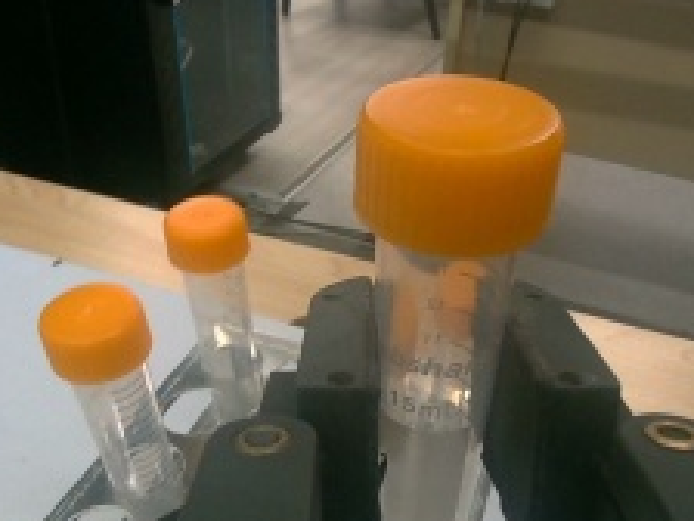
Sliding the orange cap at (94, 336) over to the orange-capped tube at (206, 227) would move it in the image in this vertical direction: up.
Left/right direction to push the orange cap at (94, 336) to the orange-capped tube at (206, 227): right.
